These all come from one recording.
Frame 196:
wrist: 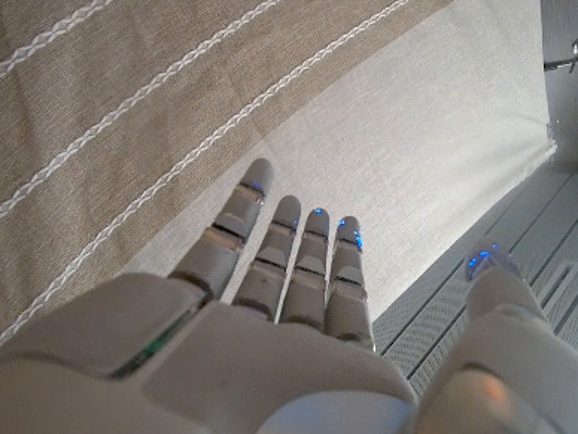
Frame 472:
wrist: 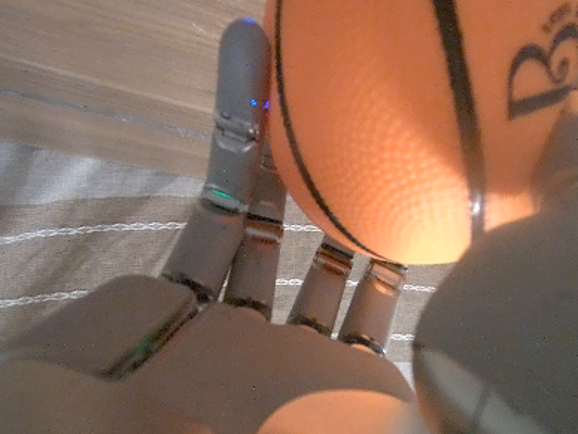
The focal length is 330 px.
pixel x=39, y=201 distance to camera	0.634 m
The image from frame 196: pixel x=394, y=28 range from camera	0.715 m
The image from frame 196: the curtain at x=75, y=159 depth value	0.536 m
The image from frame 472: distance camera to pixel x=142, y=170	0.675 m
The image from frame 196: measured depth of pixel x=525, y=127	0.948 m
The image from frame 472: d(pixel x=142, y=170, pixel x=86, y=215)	0.118 m
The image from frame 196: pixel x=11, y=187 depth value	0.509 m
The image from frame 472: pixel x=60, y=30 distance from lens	0.274 m
